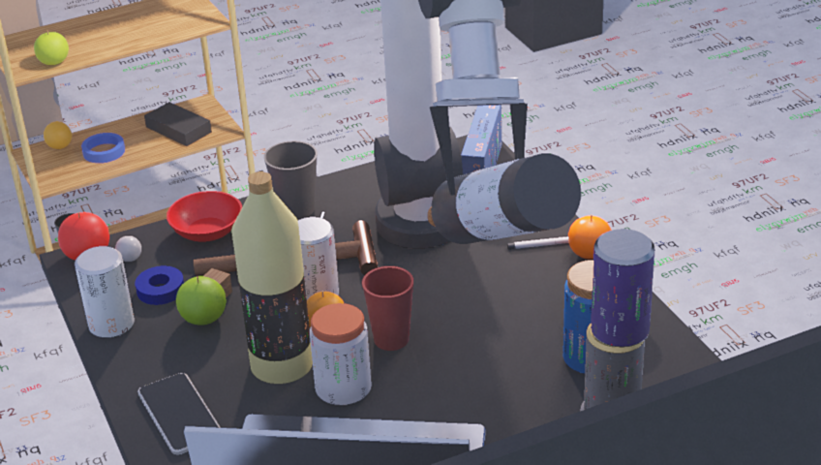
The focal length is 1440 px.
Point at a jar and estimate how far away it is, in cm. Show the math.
Pixel: (340, 354)
Edge pixels: (336, 303), (344, 404)
Size in pixels = √((344 - 336)² + (404 - 303)²) = 101 px
Actual size ≈ 13.6 cm
Distance from the camera = focal length × actual size / size in pixels = 1440 × 13.6 / 101 = 193.9 cm
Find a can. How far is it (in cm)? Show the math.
Pixel: (319, 256)
Edge pixels: (315, 218), (322, 289)
Size in pixels = √((322 - 315)² + (289 - 218)²) = 71 px
Actual size ≈ 10.5 cm
Distance from the camera = focal length × actual size / size in pixels = 1440 × 10.5 / 71 = 213.0 cm
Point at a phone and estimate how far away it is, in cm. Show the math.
Pixel: (175, 409)
Edge pixels: (156, 424), (199, 396)
Size in pixels = √((199 - 156)² + (424 - 396)²) = 51 px
Actual size ≈ 7.0 cm
Distance from the camera = focal length × actual size / size in pixels = 1440 × 7.0 / 51 = 197.6 cm
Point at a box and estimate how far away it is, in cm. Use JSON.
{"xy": [483, 139], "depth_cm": 232.2}
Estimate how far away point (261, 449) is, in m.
1.626
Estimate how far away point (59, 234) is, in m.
2.215
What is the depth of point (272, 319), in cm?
192.5
